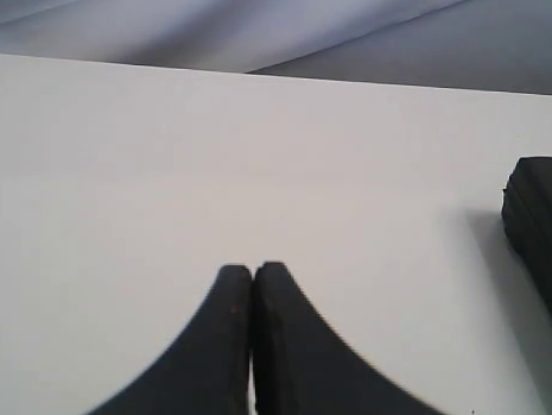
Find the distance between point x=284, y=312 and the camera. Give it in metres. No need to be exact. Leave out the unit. 0.10
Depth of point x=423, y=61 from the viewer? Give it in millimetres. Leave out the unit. 945
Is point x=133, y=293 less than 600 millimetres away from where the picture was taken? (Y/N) Y
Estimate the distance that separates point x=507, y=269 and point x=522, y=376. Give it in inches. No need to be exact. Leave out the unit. 4
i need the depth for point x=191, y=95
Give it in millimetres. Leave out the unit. 635
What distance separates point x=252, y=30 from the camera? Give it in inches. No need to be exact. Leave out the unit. 36
